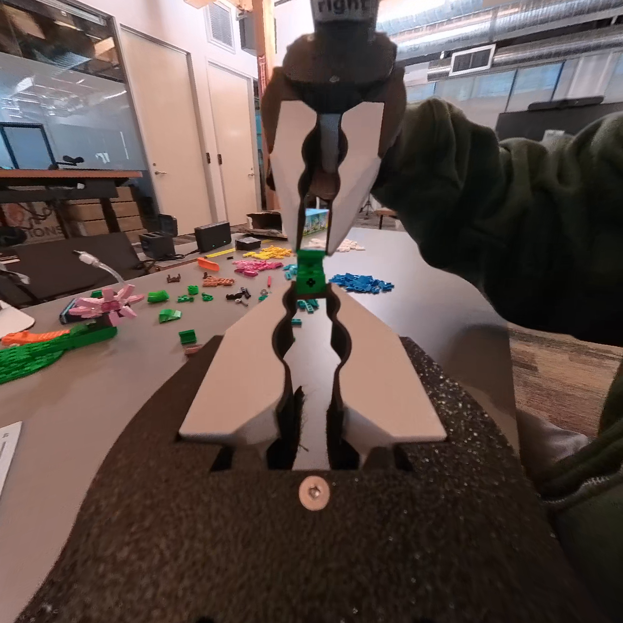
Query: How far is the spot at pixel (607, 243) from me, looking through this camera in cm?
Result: 22.1 cm
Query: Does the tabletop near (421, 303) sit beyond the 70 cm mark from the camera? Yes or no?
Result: No
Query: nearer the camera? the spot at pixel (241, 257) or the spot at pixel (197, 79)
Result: The spot at pixel (241, 257)
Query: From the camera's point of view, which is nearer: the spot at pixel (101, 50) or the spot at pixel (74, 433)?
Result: The spot at pixel (74, 433)
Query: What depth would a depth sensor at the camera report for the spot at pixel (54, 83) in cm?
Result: 271.2 cm
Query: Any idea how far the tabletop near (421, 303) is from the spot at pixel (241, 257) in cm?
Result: 41.4 cm
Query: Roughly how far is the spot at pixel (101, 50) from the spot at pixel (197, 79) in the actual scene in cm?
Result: 120.0 cm
